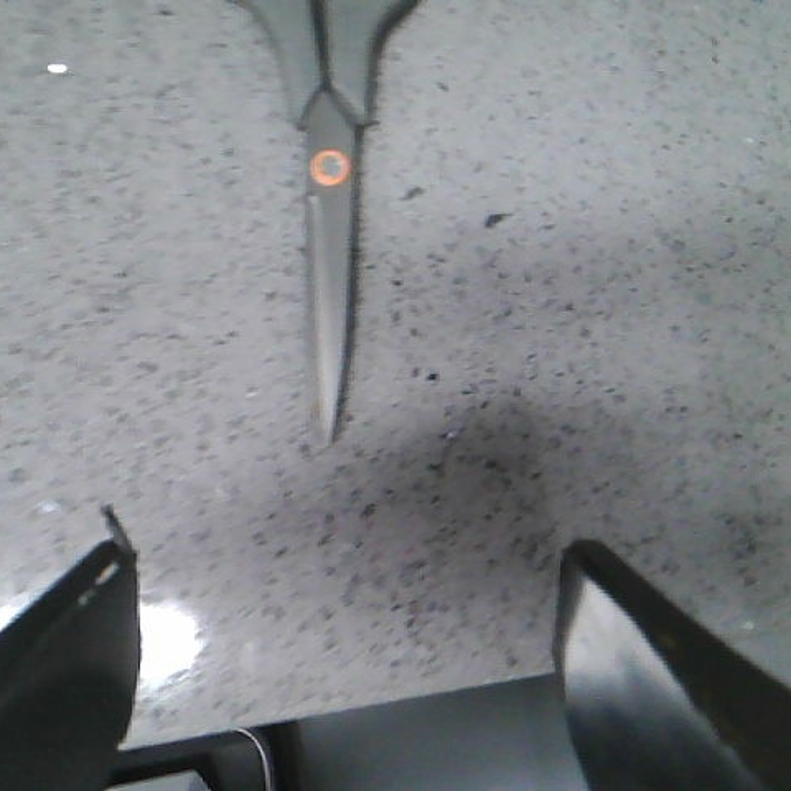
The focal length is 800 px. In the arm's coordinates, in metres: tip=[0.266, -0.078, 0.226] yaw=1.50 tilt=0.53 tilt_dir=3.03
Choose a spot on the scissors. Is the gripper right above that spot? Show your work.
Scissors: pixel (327, 40)
Where the gripper would land: (349, 556)
Gap right in the image ≈ -0.003 m
Gap up in the image ≈ 0.155 m
Image right, in the arm's axes = (cos(yaw), sin(yaw)) = (cos(1.50), sin(1.50)) = (0.071, 0.997)
Image up, in the arm's axes = (-sin(yaw), cos(yaw)) = (-0.997, 0.071)
Move = gap right × image right + gap up × image up = -0.003 × (0.071, 0.997) + 0.155 × (-0.997, 0.071) = (-0.155, 0.008) m
Goal = tip + move = (0.266, -0.078) + (-0.155, 0.008) = (0.111, -0.070) m
Length of the move = √((-0.155)² + 0.008²) = 0.155 m
Lined up (within 0.02 m)? 0.155 ≥ 0.02, so no
